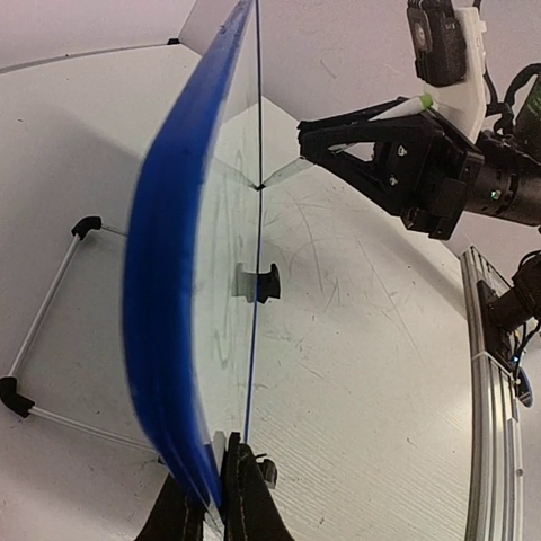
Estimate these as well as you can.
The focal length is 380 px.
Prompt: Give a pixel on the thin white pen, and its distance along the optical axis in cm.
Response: x=406, y=109, 21.1 cm

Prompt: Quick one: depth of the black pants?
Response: no black pants in this image

